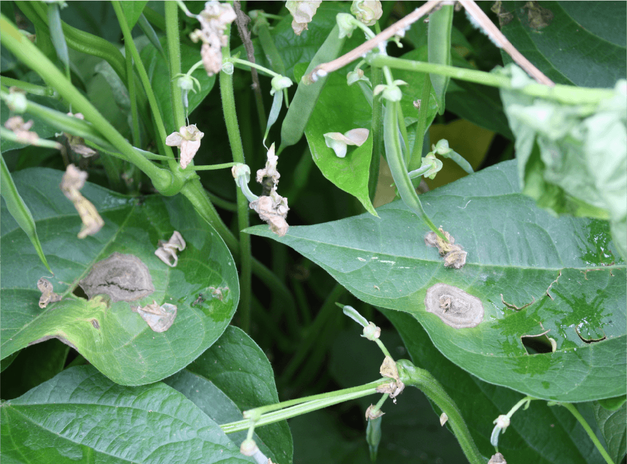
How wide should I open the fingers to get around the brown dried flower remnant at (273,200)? 0.5 inches
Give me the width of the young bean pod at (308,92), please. 0.3 inches
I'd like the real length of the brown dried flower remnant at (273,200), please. 1.2 inches
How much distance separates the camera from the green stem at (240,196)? 9.3 inches
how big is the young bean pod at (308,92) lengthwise 1.8 inches
